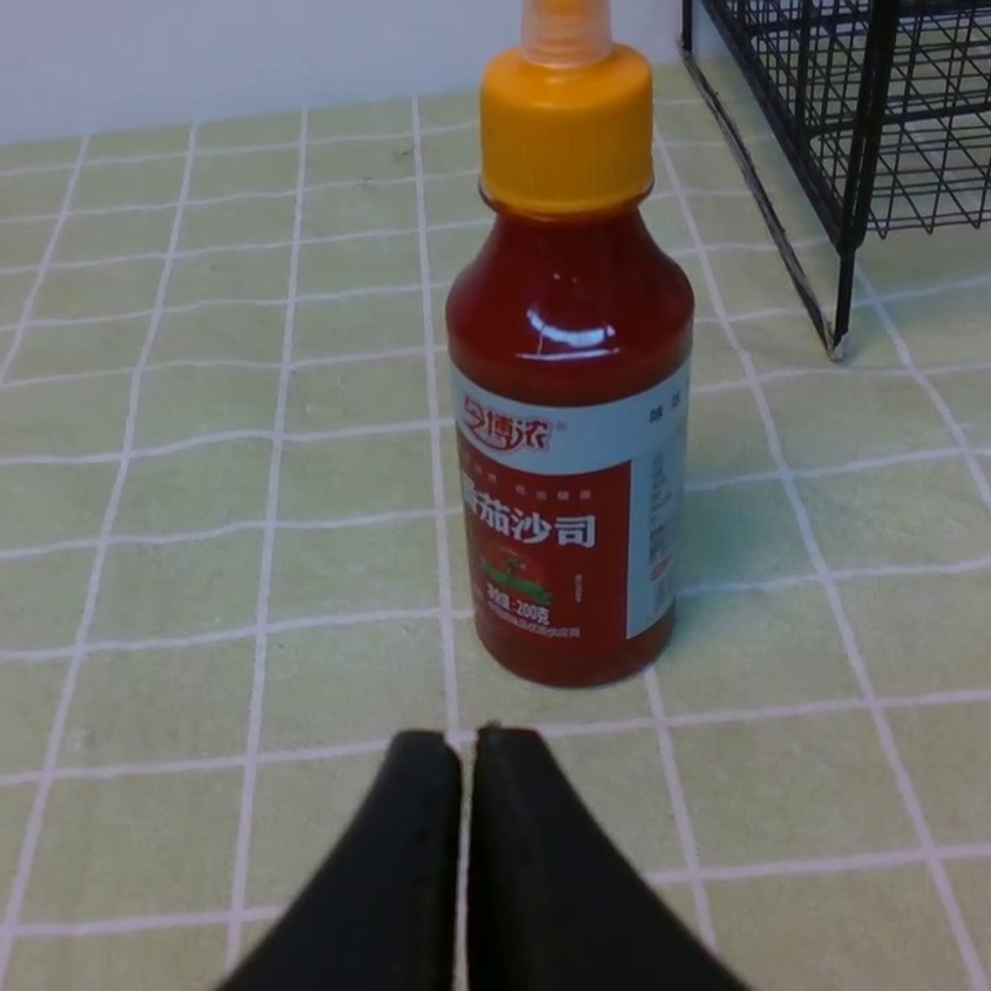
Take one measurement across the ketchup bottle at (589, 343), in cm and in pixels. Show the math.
True span: about 4.7 cm
Endpoints: (449, 343), (690, 343)
Span in pixels = 690 - 449 = 241 px
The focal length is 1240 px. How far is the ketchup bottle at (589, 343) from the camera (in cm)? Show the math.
Distance from the camera = focal length * true span / span in pixels = 1240 * 4.7 / 241 = 24.2 cm
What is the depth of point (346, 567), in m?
0.332
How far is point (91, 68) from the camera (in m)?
0.533
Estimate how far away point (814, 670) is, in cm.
29.2
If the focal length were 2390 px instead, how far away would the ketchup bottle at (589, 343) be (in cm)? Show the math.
Distance from the camera = focal length * true span / span in pixels = 2390 * 4.7 / 241 = 46.6 cm
